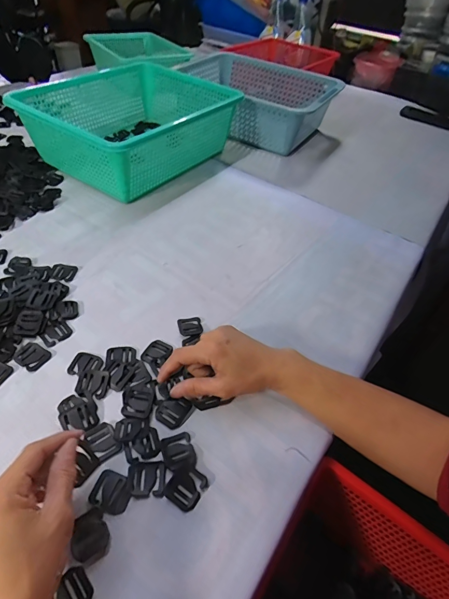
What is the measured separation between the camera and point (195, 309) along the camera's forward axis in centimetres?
49.3

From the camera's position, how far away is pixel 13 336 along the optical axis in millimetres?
433

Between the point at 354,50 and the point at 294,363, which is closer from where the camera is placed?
the point at 294,363

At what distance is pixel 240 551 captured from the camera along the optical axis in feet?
0.99

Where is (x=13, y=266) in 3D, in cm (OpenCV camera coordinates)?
(-31.0, -4.8, 51.9)

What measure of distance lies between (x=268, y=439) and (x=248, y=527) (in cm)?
8.3

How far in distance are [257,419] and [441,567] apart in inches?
9.64

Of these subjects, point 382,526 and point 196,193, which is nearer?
point 382,526

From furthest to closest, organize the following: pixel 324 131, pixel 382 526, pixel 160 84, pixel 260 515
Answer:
pixel 324 131
pixel 160 84
pixel 382 526
pixel 260 515

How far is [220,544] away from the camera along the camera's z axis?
1.003 feet

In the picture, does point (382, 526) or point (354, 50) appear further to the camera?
point (354, 50)

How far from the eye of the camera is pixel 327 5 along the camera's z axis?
1.16 m

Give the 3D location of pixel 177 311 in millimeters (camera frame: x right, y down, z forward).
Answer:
(-64, 17, 486)

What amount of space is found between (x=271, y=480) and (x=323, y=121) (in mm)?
927

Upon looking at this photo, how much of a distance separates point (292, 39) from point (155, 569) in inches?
60.03

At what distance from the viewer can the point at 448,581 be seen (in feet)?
1.24

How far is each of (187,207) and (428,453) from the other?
527 millimetres

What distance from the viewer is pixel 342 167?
0.84 meters

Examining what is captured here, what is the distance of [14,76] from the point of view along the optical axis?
3.843 ft

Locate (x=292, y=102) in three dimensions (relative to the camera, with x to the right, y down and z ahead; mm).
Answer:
(191, -556, 992)

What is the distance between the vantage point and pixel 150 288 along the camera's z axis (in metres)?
0.51

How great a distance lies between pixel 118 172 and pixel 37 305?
0.27m

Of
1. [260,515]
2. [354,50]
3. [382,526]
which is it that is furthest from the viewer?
[354,50]
